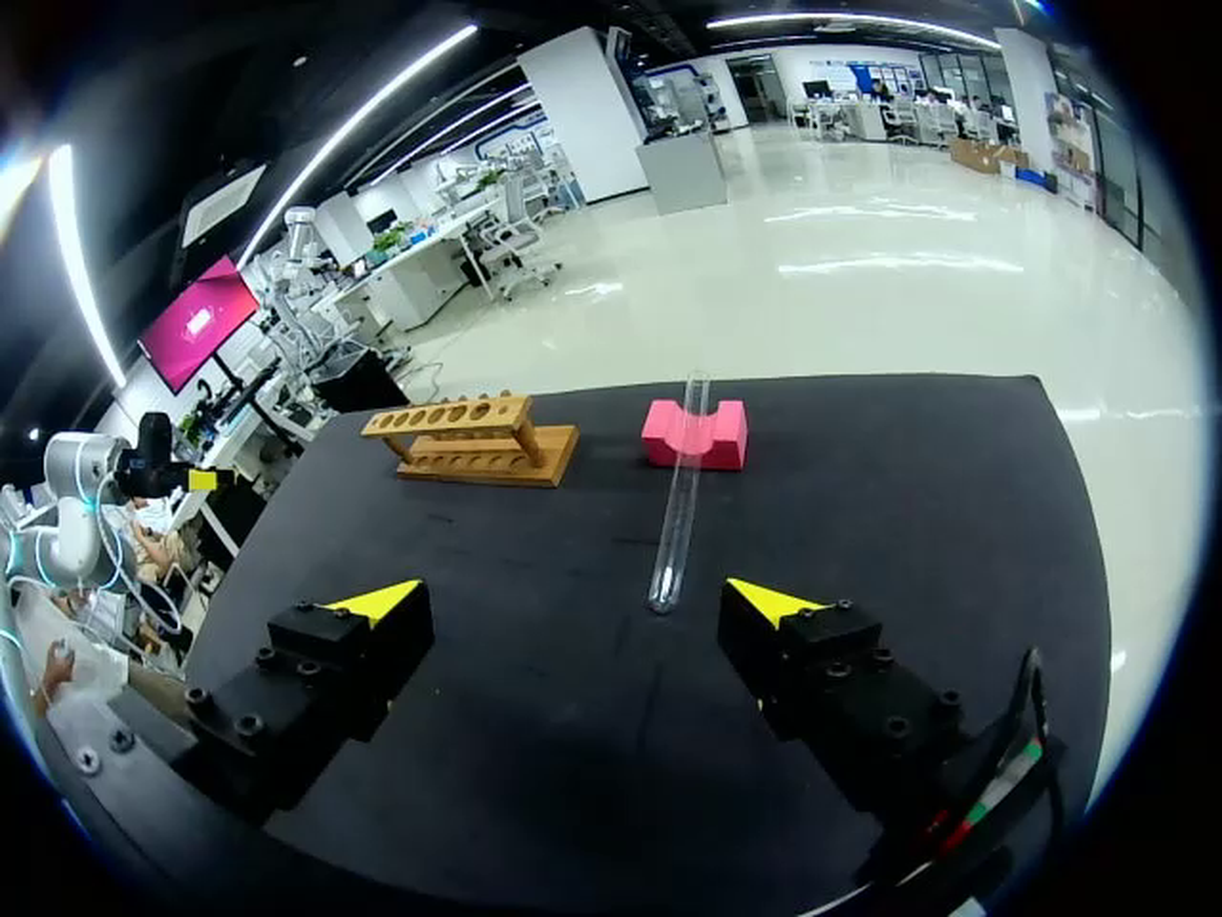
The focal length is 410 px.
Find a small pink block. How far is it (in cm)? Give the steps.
Location: (715, 444)
Edge pixels: (642, 433), (745, 436)
Size in the image = sqrt((745 - 642)^2 + (436 - 433)^2) = 103 px
True size: about 8.2 cm
Distance = focal length * true size / size in the image = 410 * 8.2 / 103 = 32.6 cm
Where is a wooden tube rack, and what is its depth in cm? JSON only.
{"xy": [527, 449], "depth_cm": 36.3}
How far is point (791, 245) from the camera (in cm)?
217.1
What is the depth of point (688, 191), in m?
3.065
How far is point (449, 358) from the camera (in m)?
2.754
